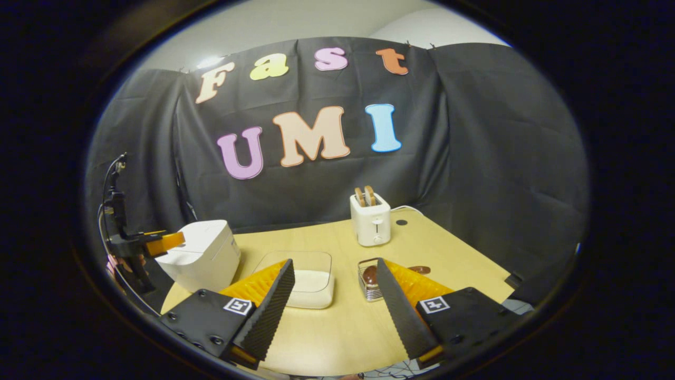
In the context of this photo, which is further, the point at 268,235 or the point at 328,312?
the point at 268,235

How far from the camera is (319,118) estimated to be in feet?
2.603

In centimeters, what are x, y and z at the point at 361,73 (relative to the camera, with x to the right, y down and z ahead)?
(14.0, -81.4, 74.2)

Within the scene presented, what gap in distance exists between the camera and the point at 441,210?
995 millimetres

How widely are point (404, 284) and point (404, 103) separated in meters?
1.054

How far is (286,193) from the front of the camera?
2.911ft

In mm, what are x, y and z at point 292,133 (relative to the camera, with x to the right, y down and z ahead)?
(-231, -355, 794)

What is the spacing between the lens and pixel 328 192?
91.3 cm

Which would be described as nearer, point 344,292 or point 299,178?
point 344,292

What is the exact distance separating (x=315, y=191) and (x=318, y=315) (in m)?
0.692

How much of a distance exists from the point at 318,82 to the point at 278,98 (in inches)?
9.67

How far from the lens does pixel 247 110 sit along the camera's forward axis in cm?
71.1

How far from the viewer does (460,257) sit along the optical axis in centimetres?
44.4

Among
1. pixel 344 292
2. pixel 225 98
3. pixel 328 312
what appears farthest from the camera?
pixel 225 98

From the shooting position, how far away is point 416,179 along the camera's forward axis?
927mm

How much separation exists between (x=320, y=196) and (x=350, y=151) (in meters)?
0.320

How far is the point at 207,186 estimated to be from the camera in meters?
0.710

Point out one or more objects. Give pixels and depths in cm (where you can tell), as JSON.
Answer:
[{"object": "wooden table", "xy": [337, 326]}, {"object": "rice cooker", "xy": [203, 253], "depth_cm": 29.7}, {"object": "white toaster", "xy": [372, 219], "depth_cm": 57.4}, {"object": "chopstick holder", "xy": [369, 279], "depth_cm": 35.4}]
